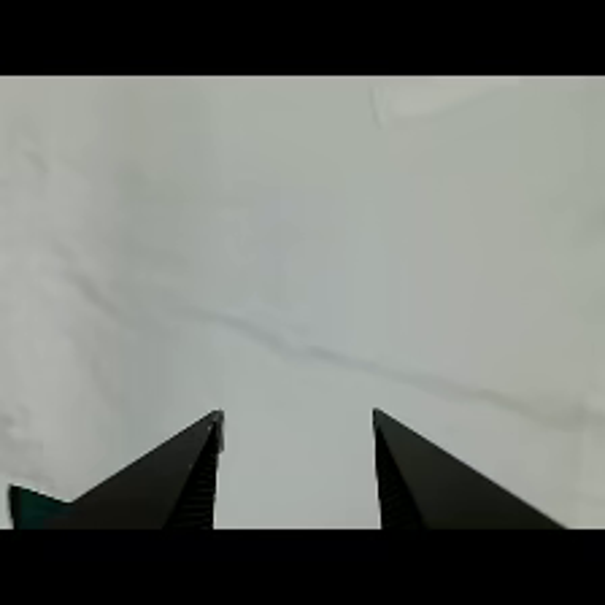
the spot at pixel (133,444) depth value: 42 centimetres
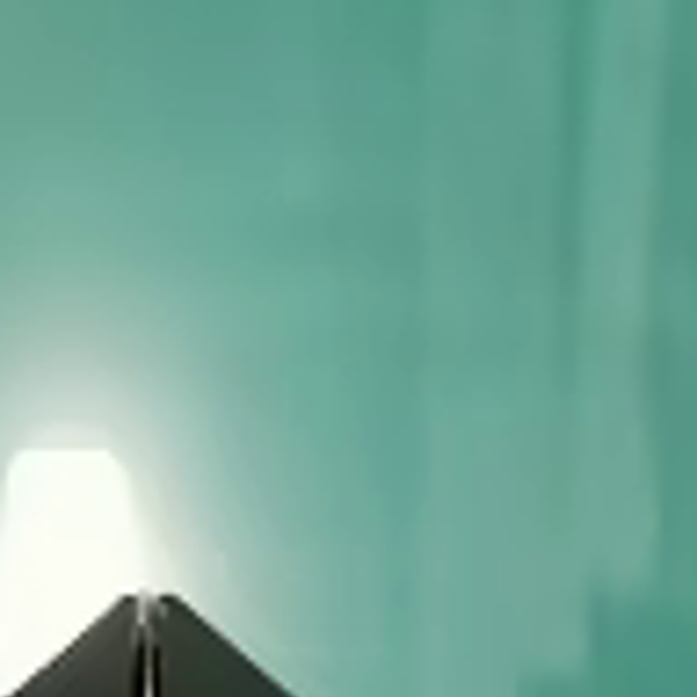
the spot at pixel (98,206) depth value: 43 centimetres
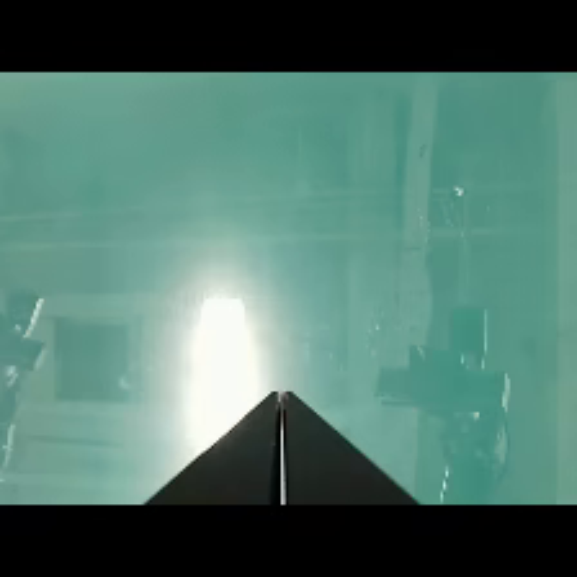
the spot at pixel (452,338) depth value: 34 centimetres
